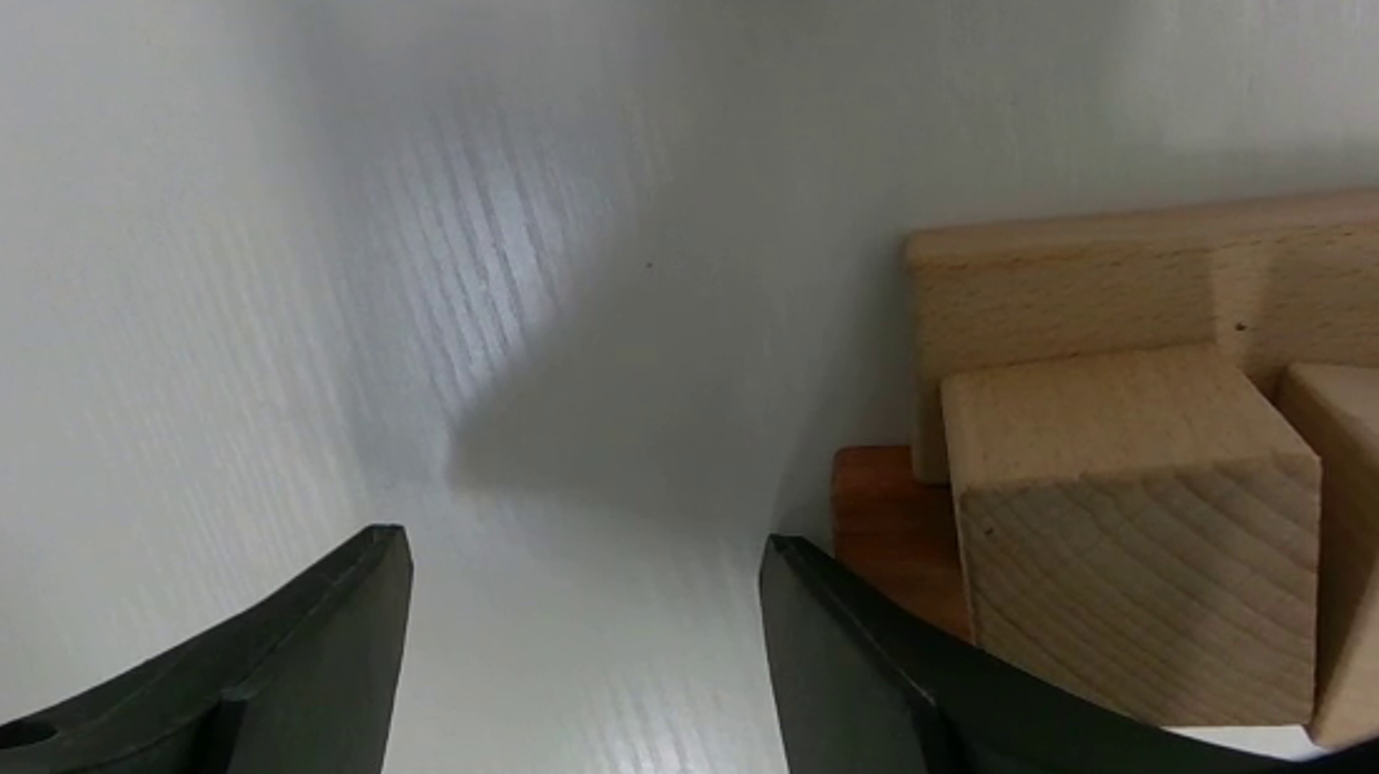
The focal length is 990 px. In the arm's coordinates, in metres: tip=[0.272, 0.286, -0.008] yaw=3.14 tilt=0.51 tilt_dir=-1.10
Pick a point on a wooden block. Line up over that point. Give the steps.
Wooden block: pixel (1137, 494)
Where the gripper would land: (591, 530)
Gap right in the image ≈ 0.063 m
Gap up in the image ≈ 0.036 m
Image right, in the arm's axes = (cos(yaw), sin(yaw)) = (cos(3.14), sin(3.14)) = (-1.000, 0.002)
Image up, in the arm's axes = (-sin(yaw), cos(yaw)) = (-0.002, -1.000)
Move = gap right × image right + gap up × image up = 0.063 × (-1.000, 0.002) + 0.036 × (-0.002, -1.000) = (-0.063, -0.036) m
New position = tip + move = (0.272, 0.286) + (-0.063, -0.036) = (0.209, 0.250) m
Distance to move = √((-0.063)² + (-0.036)²) = 0.073 m
Already lined up (within 0.02 m)? 0.073 ≥ 0.02, so no
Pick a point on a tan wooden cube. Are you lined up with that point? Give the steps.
Tan wooden cube: pixel (1332, 404)
Where the gripper would land: (591, 530)
Gap right in the image ≈ 0.084 m
Gap up in the image ≈ 0.041 m
Image right, in the arm's axes = (cos(yaw), sin(yaw)) = (cos(3.14), sin(3.14)) = (-1.000, 0.002)
Image up, in the arm's axes = (-sin(yaw), cos(yaw)) = (-0.002, -1.000)
Move = gap right × image right + gap up × image up = 0.084 × (-1.000, 0.002) + 0.041 × (-0.002, -1.000) = (-0.084, -0.041) m
New position = tip + move = (0.272, 0.286) + (-0.084, -0.041) = (0.188, 0.245) m
Distance to move = √((-0.084)² + (-0.041)²) = 0.093 m
Lined up (within 0.02 m)? 0.093 ≥ 0.02, so no
